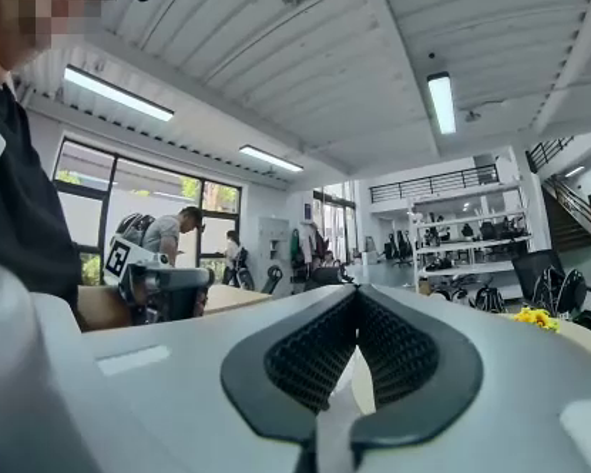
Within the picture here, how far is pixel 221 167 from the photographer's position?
14.195 ft

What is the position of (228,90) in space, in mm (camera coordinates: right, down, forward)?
(-837, -1547, 2076)

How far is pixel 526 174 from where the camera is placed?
212.6cm

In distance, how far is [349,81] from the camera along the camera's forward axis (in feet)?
5.887

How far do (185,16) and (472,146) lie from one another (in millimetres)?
4444

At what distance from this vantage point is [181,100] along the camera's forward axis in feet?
7.466

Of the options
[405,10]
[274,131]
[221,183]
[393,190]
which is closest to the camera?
[405,10]

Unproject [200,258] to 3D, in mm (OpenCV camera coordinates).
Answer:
(-1875, 473, 4384)

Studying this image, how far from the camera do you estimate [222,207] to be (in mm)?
4762

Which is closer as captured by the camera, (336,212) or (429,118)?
(429,118)

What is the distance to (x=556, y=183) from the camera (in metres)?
3.408

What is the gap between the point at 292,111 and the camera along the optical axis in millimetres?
2458

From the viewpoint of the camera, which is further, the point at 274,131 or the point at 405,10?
the point at 274,131

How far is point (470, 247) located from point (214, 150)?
4.640 meters

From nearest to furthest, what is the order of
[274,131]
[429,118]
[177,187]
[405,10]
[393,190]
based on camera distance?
[405,10]
[429,118]
[274,131]
[177,187]
[393,190]

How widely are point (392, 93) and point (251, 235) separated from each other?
3784mm

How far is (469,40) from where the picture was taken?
92.5cm

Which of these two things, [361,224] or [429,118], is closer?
[429,118]

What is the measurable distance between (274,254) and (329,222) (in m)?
1.727

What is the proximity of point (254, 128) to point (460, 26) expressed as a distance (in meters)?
2.554

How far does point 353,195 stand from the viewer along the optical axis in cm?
578.8

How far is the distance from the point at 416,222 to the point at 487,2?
10.340 feet

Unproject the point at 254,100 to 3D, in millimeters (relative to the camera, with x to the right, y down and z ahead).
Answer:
(-568, -1551, 2255)
